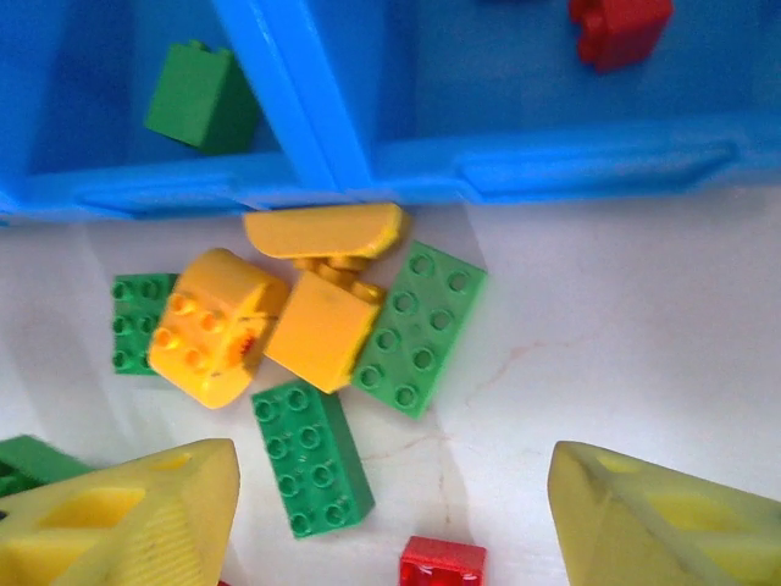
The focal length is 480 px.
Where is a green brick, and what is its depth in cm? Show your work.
Position in the image: (430, 299)
Edge pixels: (384, 402), (449, 256)
Size in pixels = sqrt((449 - 384)^2 + (402 - 256)^2) = 160 px
Real size: about 6.2 cm
Depth = focal length * real size / size in pixels = 480 * 6.2 / 160 = 18.6 cm
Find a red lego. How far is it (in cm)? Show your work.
Position in the image: (432, 562)
Edge pixels: (400, 560), (483, 565)
Size in pixels = sqrt((483 - 400)^2 + (565 - 560)^2) = 83 px
Real size: about 3.1 cm
Depth = focal length * real size / size in pixels = 480 * 3.1 / 83 = 17.9 cm
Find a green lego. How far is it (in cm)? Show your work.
Position in the image: (310, 446)
Edge pixels: (290, 382), (337, 529)
Size in pixels = sqrt((337 - 290)^2 + (529 - 382)^2) = 154 px
Real size: about 6.1 cm
Depth = focal length * real size / size in pixels = 480 * 6.1 / 154 = 19.0 cm
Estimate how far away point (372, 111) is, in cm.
15.4
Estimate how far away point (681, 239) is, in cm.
17.8
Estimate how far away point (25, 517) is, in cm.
6.3
